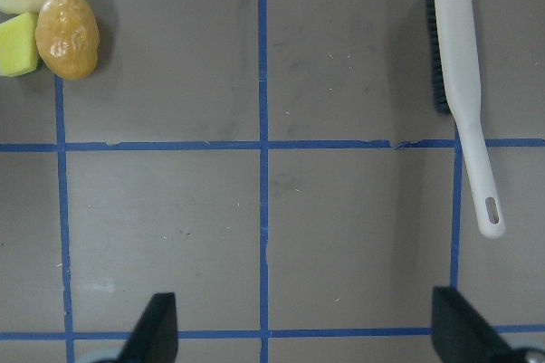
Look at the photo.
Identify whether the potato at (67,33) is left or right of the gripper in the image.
Left
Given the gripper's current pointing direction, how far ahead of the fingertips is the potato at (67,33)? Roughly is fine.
303 mm
